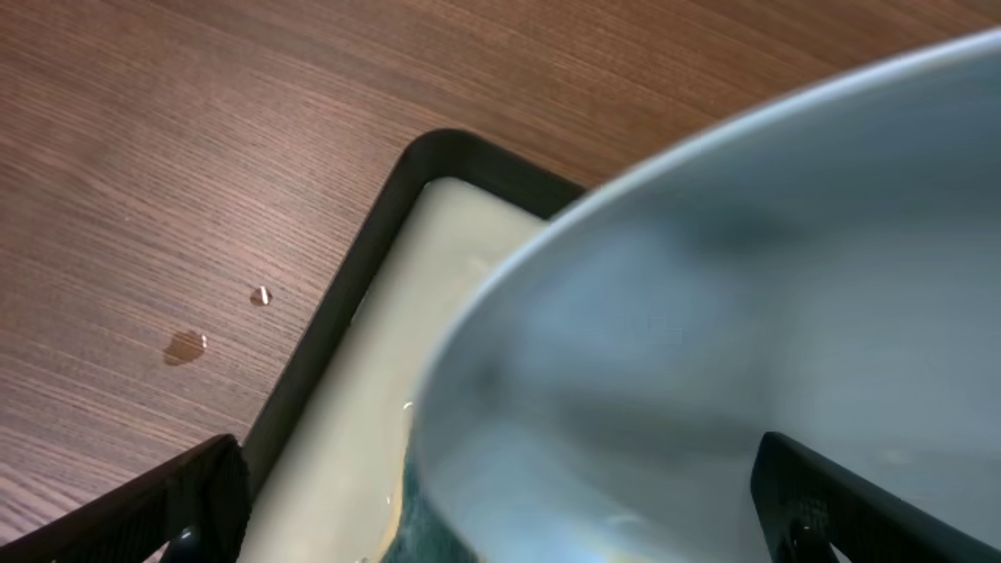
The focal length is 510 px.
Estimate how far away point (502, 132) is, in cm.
28.8
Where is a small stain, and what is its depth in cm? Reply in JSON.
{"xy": [190, 343], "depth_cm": 24.4}
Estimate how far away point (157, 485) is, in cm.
7.3
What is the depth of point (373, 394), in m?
0.25
